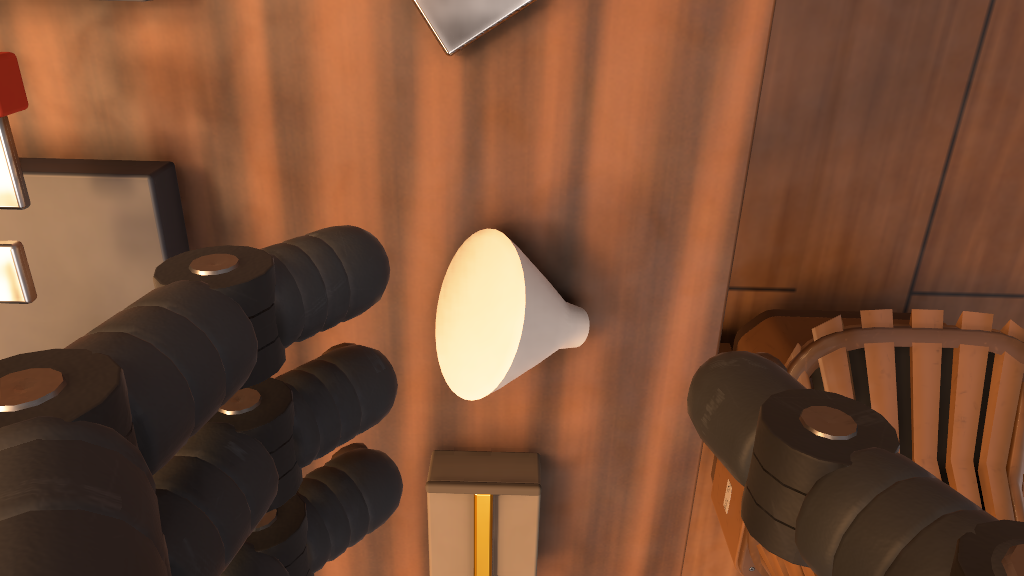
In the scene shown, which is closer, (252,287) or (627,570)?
(252,287)

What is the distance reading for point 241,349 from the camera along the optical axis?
0.314ft

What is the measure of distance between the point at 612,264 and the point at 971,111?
93.5 cm

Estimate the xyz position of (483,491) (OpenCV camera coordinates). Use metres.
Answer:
(-0.015, 0.105, 0.376)

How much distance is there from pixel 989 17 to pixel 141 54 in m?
1.072

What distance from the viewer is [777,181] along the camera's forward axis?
107.9 cm

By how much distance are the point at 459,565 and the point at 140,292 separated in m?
0.219

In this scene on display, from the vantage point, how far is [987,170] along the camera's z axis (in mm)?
1068

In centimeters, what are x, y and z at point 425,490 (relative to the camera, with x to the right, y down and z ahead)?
(-4.9, 11.6, 41.8)

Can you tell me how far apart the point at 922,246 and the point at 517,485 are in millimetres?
986

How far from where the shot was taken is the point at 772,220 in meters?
1.105

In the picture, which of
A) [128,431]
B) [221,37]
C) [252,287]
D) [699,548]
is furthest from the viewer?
[699,548]

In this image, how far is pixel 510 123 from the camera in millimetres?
329

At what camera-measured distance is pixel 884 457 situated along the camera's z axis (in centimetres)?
10.0

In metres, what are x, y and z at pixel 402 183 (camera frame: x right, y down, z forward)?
(-0.051, -0.049, 0.341)

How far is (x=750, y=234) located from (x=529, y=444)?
0.812m

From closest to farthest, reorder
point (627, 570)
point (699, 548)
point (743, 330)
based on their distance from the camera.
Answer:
point (627, 570) → point (743, 330) → point (699, 548)

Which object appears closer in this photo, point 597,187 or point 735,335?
point 597,187

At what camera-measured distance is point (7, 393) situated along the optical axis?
0.071 meters

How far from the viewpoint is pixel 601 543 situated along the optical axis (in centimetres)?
43.3

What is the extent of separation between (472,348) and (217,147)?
14.9cm

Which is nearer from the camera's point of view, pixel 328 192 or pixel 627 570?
pixel 328 192

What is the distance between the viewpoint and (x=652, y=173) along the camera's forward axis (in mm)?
338
